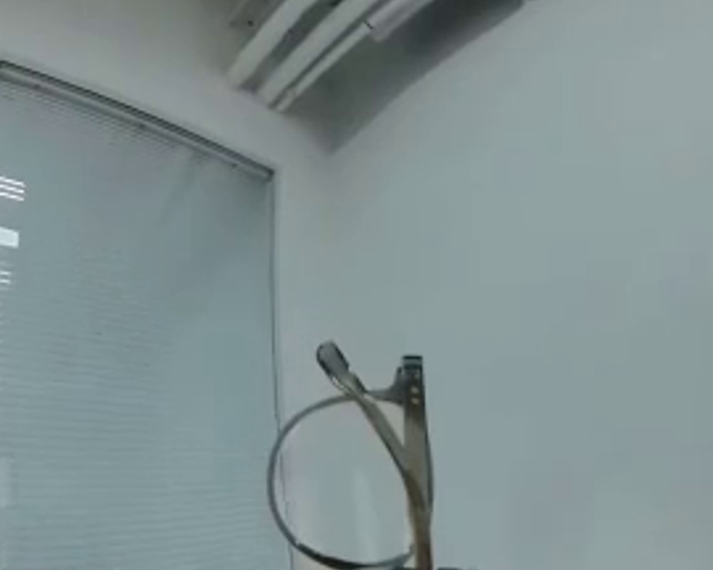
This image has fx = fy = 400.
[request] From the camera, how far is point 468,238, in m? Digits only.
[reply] 1.173
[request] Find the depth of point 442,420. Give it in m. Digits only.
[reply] 1.059
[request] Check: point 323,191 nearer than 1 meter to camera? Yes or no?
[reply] no
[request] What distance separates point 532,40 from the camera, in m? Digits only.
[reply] 1.218
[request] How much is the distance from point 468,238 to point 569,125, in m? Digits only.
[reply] 0.437
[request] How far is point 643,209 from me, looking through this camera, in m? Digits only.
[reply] 0.809
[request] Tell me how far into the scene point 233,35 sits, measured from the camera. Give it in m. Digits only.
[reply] 1.803
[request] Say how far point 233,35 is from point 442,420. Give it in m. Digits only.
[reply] 1.908
